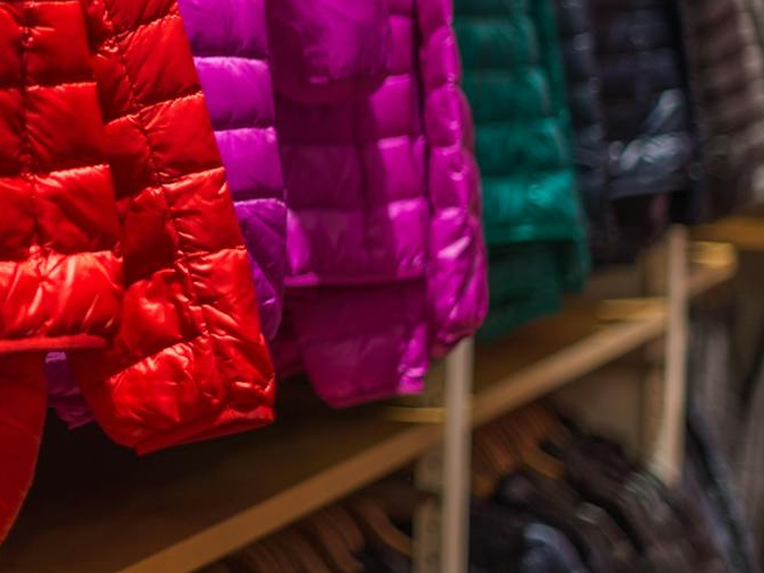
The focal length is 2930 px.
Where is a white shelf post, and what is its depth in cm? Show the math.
Position in the image: (668, 362)
Endpoints: (666, 481), (672, 227)
Size in the image = sqrt((672 - 666)**2 + (481 - 227)**2) = 254 px
Real size ~ 30.0 cm
Distance from the camera = focal length * real size / size in the image = 2930 * 30.0 / 254 = 346.1 cm
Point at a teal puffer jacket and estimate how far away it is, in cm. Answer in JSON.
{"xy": [497, 6], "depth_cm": 253.2}
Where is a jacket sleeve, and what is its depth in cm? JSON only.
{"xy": [146, 125], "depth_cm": 188.1}
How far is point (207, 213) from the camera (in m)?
1.89
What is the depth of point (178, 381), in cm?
186.7
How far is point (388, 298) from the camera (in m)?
2.29
